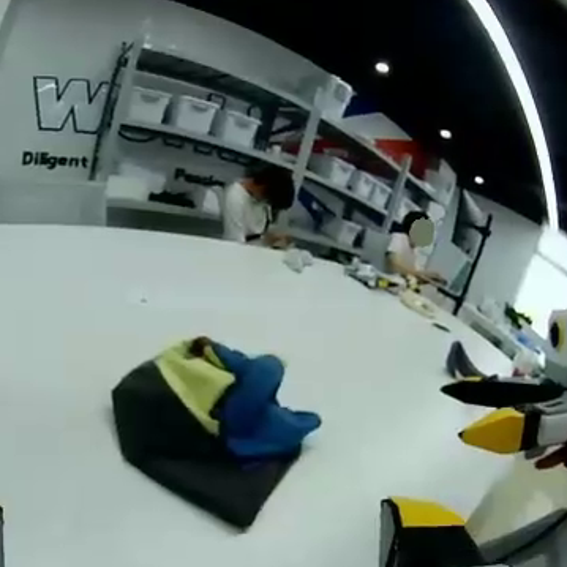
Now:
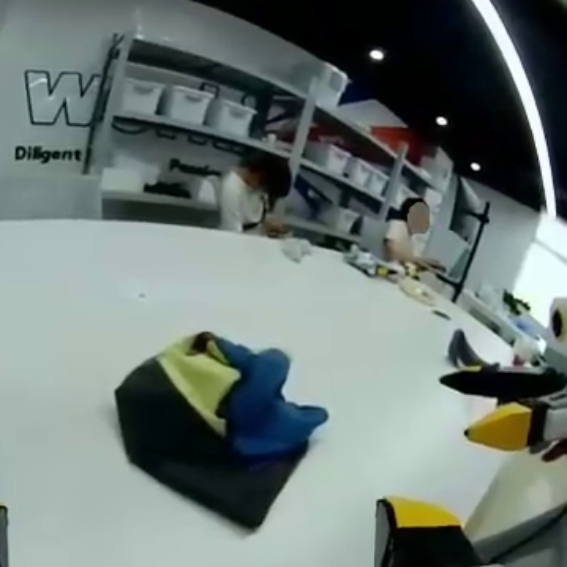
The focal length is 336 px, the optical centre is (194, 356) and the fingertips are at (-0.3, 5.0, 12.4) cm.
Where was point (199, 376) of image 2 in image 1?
[195, 379]
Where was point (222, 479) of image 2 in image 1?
[215, 479]
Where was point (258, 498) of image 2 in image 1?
[250, 499]
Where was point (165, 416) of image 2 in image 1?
[160, 417]
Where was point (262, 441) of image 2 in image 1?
[256, 443]
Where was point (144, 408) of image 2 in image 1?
[140, 408]
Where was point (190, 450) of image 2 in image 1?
[184, 451]
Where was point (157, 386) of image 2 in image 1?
[152, 387]
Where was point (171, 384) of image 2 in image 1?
[167, 386]
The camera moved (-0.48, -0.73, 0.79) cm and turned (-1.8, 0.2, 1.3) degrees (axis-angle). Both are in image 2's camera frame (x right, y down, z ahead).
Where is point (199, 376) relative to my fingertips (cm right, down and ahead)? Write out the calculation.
Same point in image 1: (195, 379)
Lens distortion: small
With the camera's turn undone = (195, 379) rotated by (1.8, -0.2, -1.3) degrees = (194, 368)
Shift in y = 368 - 376 = -8 px, too small to triangulate
Estimated depth ≈ 33.8 cm
Right of the camera = (x - centre x) · depth / focal length = (199 - 194) · 33.8 / 336 = 0.5 cm
Down from the camera = (y - centre y) · depth / focal length = (376 - 356) · 33.8 / 336 = 2.0 cm
Offset = (right, down, depth) - fingertips = (0.5, 2.0, 33.8) - (-0.3, 5.0, 12.4) = (0.8, -3.0, 21.4) cm
Would the fingertips close on that exact spot? no
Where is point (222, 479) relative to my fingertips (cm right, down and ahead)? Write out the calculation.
Same point in image 1: (215, 479)
Lens distortion: small
With the camera's turn undone = (215, 479) rotated by (1.8, -0.2, -1.3) degrees = (216, 467)
Shift in y = 467 - 479 = -12 px
Pixels from centre = 467 - 356 = 111 px
Depth = (focal length · move down - pixels from centre · move ahead) / shift = (336 · (-0.73) - 111 · 0.79) / (-12) = (-245.28 - 87.69) / (-12) = -332.97 / (-12) = 27.7 cm
Right of the camera ≈ 2.4 cm
Down from the camera ≈ 10.7 cm
Offset = (right, down, depth) - fingertips = (2.4, 10.7, 27.7) - (-0.3, 5.0, 12.4) = (2.7, 5.7, 15.3) cm
Would the fingertips close on that exact spot? no
